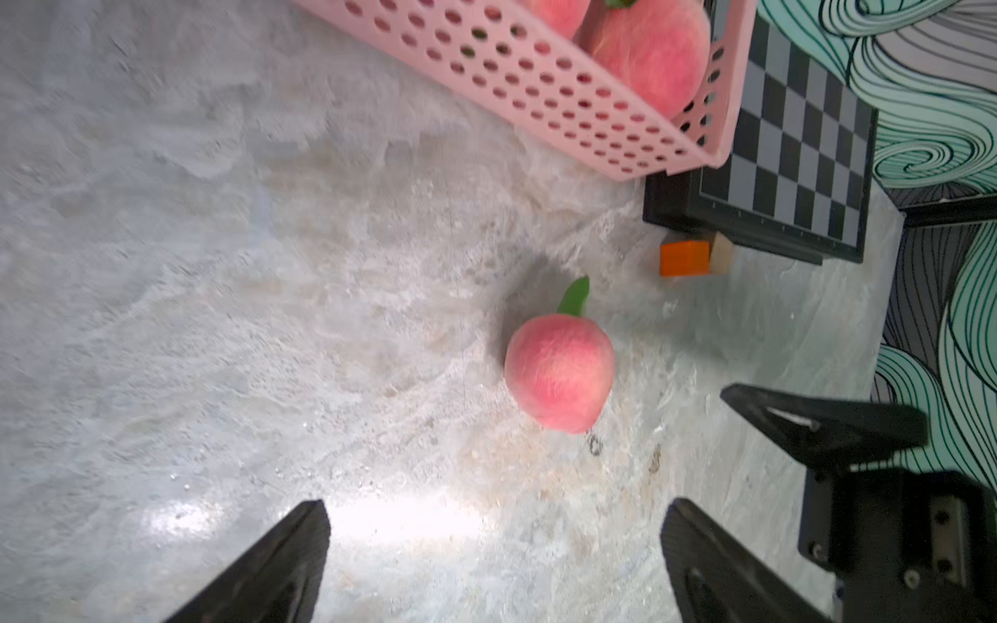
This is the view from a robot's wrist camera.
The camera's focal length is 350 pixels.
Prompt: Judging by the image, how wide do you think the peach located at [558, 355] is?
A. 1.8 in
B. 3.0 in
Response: B

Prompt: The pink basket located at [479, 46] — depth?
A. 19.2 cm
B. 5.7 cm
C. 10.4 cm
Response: A

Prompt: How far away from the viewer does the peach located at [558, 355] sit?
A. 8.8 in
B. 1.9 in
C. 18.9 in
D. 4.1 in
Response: A

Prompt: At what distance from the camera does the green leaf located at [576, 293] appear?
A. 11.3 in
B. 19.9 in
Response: A

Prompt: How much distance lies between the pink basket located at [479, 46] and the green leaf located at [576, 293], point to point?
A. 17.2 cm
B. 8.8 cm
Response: A

